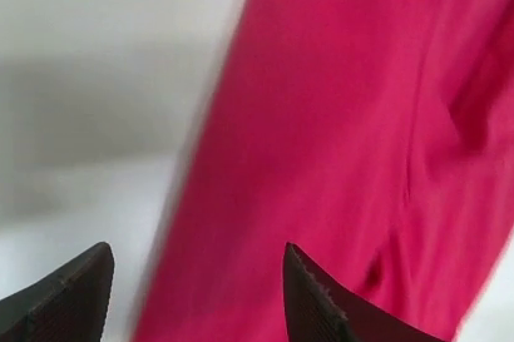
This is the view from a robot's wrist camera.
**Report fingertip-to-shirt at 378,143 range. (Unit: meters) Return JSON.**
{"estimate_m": 0.106}

